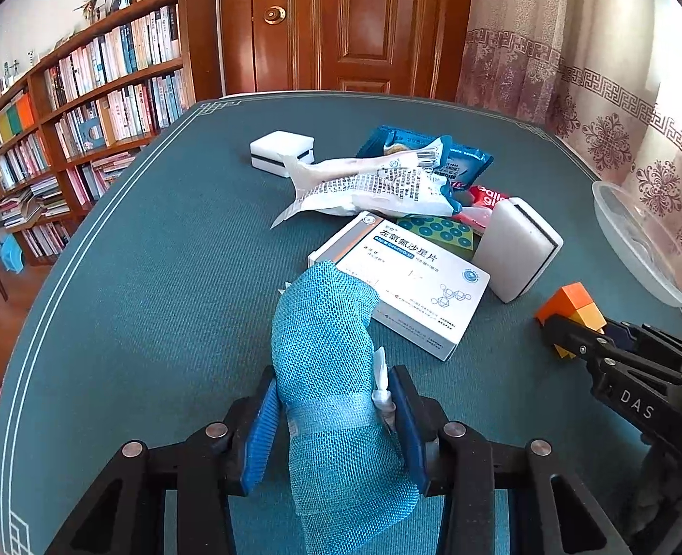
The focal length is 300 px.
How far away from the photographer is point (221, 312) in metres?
0.18

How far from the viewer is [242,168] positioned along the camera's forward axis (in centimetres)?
29.4

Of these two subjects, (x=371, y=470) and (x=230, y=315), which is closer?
(x=371, y=470)

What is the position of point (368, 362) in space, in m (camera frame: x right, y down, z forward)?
(0.010, 0.032, 0.109)

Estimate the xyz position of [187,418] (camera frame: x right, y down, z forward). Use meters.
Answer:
(-0.082, 0.074, 0.130)

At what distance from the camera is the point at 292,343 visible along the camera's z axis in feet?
0.36

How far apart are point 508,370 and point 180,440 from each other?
0.628 feet

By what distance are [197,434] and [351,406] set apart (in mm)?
54

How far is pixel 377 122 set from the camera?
39.5 cm

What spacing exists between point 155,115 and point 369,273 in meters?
1.09

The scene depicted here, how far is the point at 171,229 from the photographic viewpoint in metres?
0.23

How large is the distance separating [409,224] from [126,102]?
3.748 ft

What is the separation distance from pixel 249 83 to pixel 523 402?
117.2 cm

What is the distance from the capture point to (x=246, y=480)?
61 millimetres

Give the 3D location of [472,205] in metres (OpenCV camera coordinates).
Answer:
(0.110, -0.062, 0.229)

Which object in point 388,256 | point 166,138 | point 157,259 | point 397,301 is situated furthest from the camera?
point 166,138

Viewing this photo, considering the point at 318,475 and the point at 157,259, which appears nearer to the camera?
the point at 318,475

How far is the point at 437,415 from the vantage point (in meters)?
0.08

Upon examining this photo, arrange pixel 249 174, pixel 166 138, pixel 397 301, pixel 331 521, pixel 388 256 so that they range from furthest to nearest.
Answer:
pixel 166 138
pixel 249 174
pixel 388 256
pixel 397 301
pixel 331 521

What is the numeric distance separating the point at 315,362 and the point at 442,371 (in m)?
0.09

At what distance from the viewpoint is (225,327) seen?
0.555 feet

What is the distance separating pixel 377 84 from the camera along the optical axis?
898 millimetres

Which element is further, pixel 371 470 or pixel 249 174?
pixel 249 174
